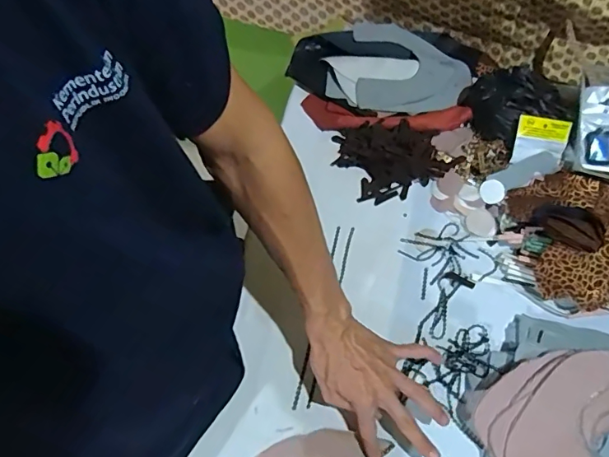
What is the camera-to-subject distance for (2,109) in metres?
0.245

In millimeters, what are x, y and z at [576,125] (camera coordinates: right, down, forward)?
(414, -156, 655)

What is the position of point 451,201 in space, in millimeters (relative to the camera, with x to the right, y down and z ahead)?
(218, -41, 667)

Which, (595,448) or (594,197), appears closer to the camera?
(595,448)

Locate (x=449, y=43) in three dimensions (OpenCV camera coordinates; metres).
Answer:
(0.258, -0.327, 0.775)

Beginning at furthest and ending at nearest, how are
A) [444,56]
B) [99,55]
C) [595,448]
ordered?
1. [444,56]
2. [595,448]
3. [99,55]

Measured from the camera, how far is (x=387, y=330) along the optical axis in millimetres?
622

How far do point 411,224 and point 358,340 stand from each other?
209 millimetres

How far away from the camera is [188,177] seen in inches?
13.77

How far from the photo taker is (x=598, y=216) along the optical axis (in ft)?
1.841

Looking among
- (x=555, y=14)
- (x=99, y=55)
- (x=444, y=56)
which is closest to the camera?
(x=99, y=55)

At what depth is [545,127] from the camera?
0.622 m

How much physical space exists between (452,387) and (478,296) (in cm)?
12.3

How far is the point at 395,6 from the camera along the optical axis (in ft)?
2.529

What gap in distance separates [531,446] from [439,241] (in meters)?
0.266

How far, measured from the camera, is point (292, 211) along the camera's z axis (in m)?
0.425

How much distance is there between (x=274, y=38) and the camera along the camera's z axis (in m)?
0.976

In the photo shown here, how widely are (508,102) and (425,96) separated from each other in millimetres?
135

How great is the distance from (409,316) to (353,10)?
55.3 cm

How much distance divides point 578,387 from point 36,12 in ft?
1.962

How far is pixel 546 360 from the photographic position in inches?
21.29

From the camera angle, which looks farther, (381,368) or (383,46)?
(383,46)

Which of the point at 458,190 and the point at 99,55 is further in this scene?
the point at 458,190
